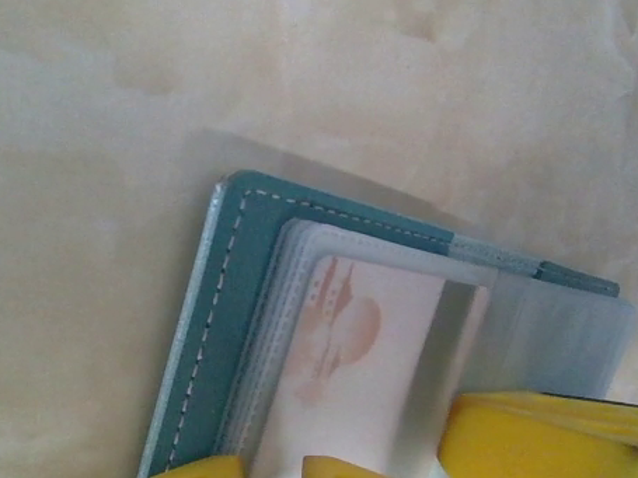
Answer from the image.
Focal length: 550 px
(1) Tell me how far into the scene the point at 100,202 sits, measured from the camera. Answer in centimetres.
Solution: 7.4
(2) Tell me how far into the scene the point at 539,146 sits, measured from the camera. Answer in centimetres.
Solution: 14.7
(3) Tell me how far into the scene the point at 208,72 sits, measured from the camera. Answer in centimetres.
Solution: 8.1
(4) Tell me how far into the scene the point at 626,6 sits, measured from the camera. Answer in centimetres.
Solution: 15.9
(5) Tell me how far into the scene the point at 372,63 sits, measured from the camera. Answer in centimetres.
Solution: 10.2
